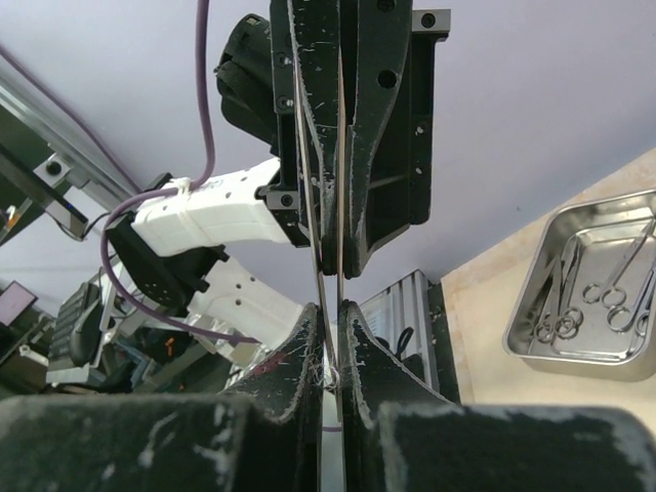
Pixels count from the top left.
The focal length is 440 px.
Q: At what distance from the camera does the spot at (262, 302) appear?
A: Approx. 527 mm
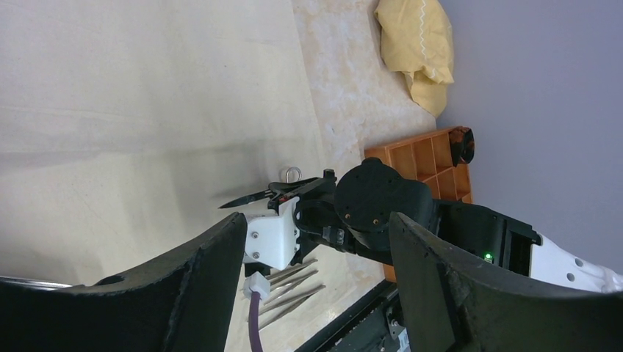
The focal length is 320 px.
Q: At what distance from the camera does the spot at (208, 96) appear?
A: Approx. 384 mm
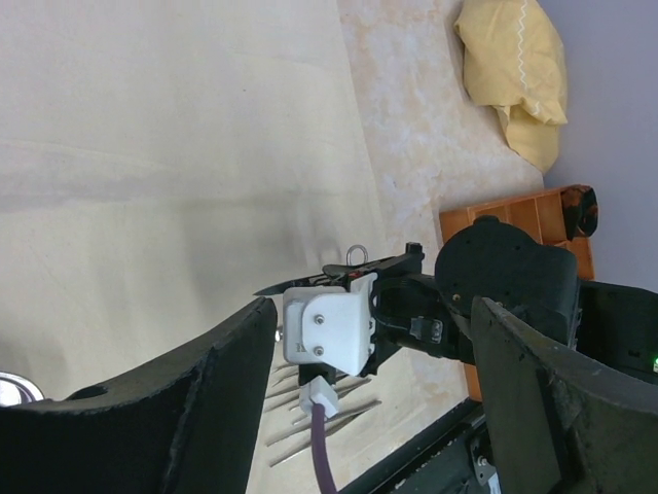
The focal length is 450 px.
Q: At what distance from the camera does the spot at (74, 353) appear?
A: Approx. 331 mm
